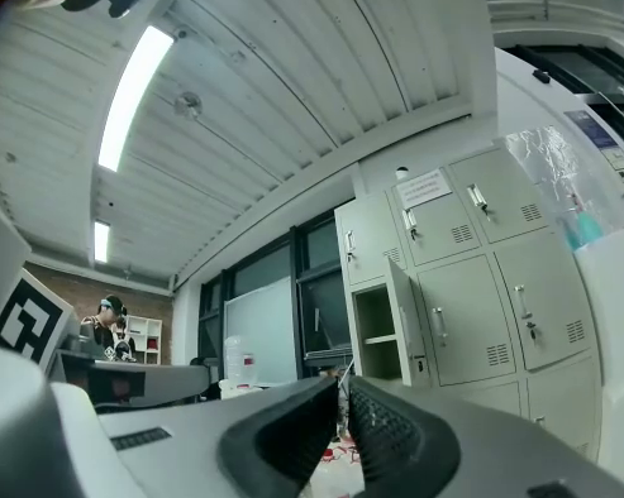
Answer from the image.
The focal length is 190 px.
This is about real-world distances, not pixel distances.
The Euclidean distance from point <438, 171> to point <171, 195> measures 2.7 m.
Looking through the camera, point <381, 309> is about 1.0 m away.
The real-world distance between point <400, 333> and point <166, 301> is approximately 5.2 m.
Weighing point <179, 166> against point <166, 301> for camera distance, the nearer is point <179, 166>.
